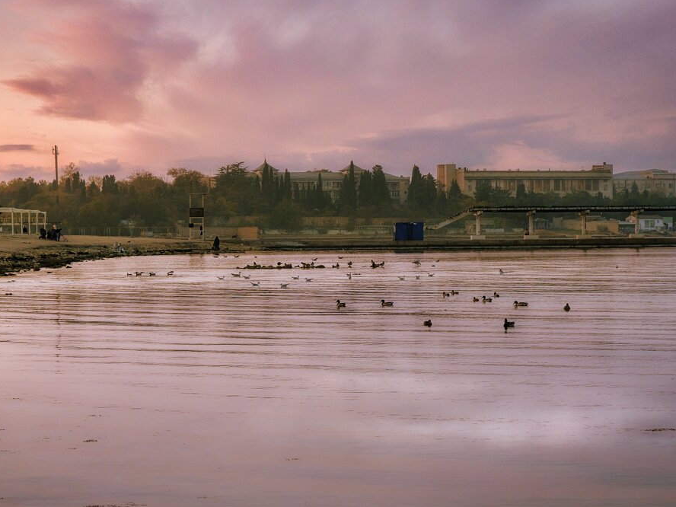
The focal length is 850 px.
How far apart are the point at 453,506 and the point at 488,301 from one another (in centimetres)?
2238

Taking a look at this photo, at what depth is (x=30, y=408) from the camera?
10.4 m

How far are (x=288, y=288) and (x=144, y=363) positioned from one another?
21.7 metres

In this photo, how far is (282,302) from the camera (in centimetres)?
2858

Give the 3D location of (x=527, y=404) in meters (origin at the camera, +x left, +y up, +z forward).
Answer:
(-2.42, -1.93, 10.95)

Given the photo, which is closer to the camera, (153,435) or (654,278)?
(153,435)

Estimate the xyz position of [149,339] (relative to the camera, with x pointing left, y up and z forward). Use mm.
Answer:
(3998, -1835, 17794)

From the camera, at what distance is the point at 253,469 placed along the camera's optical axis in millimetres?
7946

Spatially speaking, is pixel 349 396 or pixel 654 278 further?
pixel 654 278

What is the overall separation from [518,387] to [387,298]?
60.9 ft

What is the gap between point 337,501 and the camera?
7.03 m

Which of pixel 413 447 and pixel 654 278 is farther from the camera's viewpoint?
pixel 654 278

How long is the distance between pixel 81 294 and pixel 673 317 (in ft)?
66.9

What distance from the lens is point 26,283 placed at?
123 feet

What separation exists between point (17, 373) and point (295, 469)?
22.5ft

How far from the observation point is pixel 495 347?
16793mm

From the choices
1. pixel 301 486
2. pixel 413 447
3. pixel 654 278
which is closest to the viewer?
pixel 301 486

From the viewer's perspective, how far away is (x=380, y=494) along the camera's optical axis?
7.23m

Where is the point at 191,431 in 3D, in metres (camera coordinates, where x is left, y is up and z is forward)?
(1.63, -1.98, 9.36)

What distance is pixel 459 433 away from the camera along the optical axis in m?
9.39

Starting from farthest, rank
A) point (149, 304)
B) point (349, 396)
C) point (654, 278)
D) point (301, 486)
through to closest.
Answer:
point (654, 278)
point (149, 304)
point (349, 396)
point (301, 486)

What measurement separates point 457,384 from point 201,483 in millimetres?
5820

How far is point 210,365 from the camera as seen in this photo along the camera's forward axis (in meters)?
14.1
